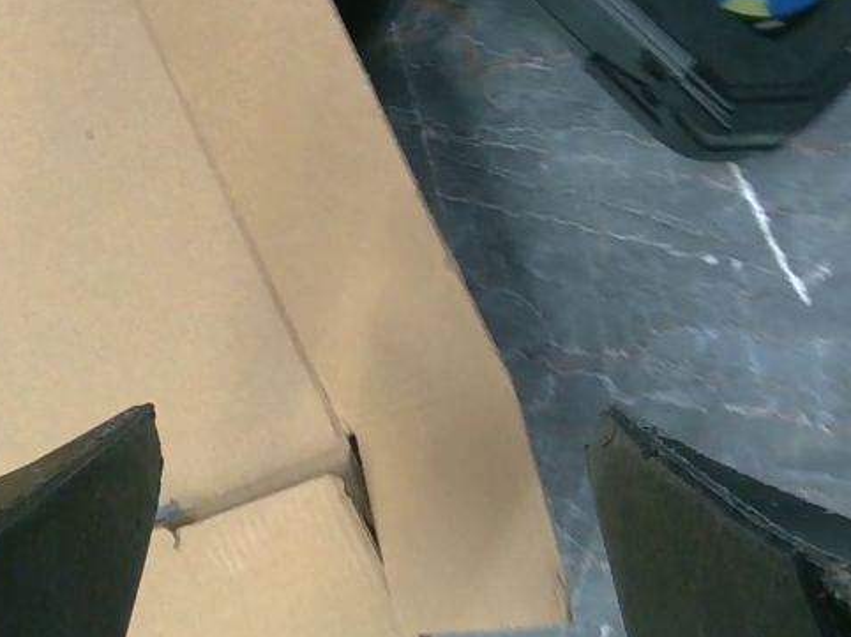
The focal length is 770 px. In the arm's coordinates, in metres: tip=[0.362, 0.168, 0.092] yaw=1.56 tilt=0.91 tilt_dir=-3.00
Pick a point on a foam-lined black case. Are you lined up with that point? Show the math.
Foam-lined black case: at (719, 83)
Where the gripper would land if lowered vertically: (412, 400)
Error right in the image ≈ 0.069 m
Error up in the image ≈ 0.070 m
Image right, in the arm's axes = (cos(yaw), sin(yaw)) = (cos(1.56), sin(1.56)) = (0.011, 1.000)
Image up, in the arm's axes = (-sin(yaw), cos(yaw)) = (-1.000, 0.011)
Move = error right * image right + error up * image up = 0.069 * (0.011, 1.000) + 0.070 * (-1.000, 0.011) = (-0.069, 0.070) m
Target = tip + move = (0.362, 0.168) + (-0.069, 0.070) = (0.293, 0.238) m
Length of the move = sqrt((-0.069)^2 + 0.070^2) = 0.098 m
Lined up (within 0.02 m)? 0.098 >= 0.02, so no
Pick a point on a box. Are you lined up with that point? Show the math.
Box: at (34, 203)
Where the gripper would land if lowered vertically: (412, 400)
Error right in the image ≈ -0.119 m
Error up in the image ≈ 0.057 m
Image right, in the arm's axes = (cos(yaw), sin(yaw)) = (cos(1.56), sin(1.56)) = (0.011, 1.000)
Image up, in the arm's axes = (-sin(yaw), cos(yaw)) = (-1.000, 0.011)
Move = error right * image right + error up * image up = -0.119 * (0.011, 1.000) + 0.057 * (-1.000, 0.011) = (-0.058, -0.118) m
Target = tip + move = (0.362, 0.168) + (-0.058, -0.118) = (0.304, 0.050) m
Length of the move = sqrt((-0.058)^2 + (-0.118)^2) = 0.131 m
Lined up (within 0.02 m)? 0.131 >= 0.02, so no
